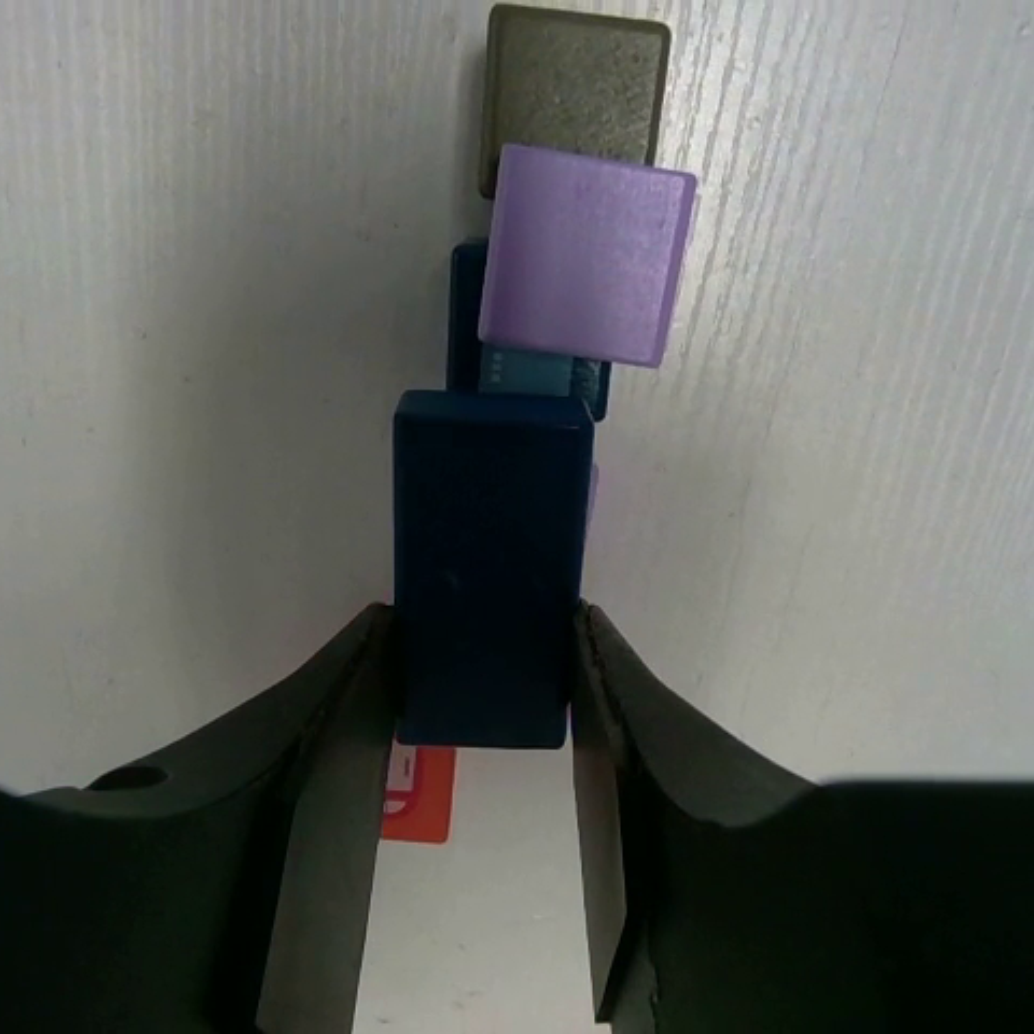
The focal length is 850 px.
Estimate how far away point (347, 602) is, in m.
0.200
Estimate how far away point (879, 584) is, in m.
0.199
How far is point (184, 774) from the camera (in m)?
0.075
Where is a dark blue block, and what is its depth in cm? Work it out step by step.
Location: (490, 468)
Opposite edges: (397, 567), (580, 573)
Span in pixels = √((580 − 397)² + (573 − 567)²) = 183 px
True span ≈ 2.9 cm
Depth = focal length × true span / span in pixels = 850 × 2.9 / 183 = 13.5 cm
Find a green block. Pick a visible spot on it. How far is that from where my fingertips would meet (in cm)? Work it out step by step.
Where the fingertips would meet: pixel (486, 624), depth ≈ 14.9 cm
Green block: pixel (576, 80), depth ≈ 13.4 cm
Ahead = object depth − fingertip depth = 13.4 − 14.9 = -1.5 cm
Right of the fingertips ≈ 1.5 cm
Down from the fingertips ≈ -8.9 cm
Straight-line distance = √(ahead² + right² + down²) = √((-1.5)² + 1.5² + (-8.9)²) = 9.1 cm
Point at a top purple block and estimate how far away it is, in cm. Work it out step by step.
Location: (591, 231)
Opposite edges: (569, 354), (600, 161)
Span in pixels = √((600 − 569)² + (354 − 161)²) = 195 px
True span ≈ 2.9 cm
Depth = focal length × true span / span in pixels = 850 × 2.9 / 195 = 12.6 cm
